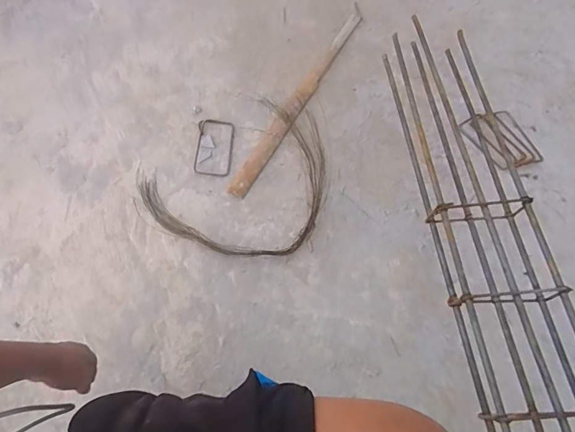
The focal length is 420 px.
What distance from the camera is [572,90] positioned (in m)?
1.137

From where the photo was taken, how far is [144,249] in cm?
93.1

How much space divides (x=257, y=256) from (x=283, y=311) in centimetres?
12.7

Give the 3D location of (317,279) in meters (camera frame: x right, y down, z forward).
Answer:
(0.061, 0.131, 0.886)

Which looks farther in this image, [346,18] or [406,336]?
[346,18]

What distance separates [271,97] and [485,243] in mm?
609

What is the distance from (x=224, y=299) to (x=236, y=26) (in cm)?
82.8

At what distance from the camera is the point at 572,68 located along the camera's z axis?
1169mm

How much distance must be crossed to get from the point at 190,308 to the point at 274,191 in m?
0.322

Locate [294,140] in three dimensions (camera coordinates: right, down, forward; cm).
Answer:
(1.6, -18.6, 104.4)

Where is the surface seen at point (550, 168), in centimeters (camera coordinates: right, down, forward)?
(59.8, -10.9, 102.2)

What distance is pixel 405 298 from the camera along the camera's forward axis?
2.853 feet

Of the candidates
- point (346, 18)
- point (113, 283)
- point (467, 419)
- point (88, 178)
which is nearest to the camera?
point (467, 419)

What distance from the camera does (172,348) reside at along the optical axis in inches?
32.00

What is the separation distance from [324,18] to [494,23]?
480 mm

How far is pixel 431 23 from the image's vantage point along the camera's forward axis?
4.152 feet

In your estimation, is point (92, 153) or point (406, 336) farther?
point (92, 153)

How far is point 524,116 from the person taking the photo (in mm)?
1087

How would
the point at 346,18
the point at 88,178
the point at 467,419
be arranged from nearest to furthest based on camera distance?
the point at 467,419 → the point at 88,178 → the point at 346,18

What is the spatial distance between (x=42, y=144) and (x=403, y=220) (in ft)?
3.197

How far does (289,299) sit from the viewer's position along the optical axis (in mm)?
860

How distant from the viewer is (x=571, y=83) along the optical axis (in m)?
1.148

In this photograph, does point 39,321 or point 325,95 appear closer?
point 39,321
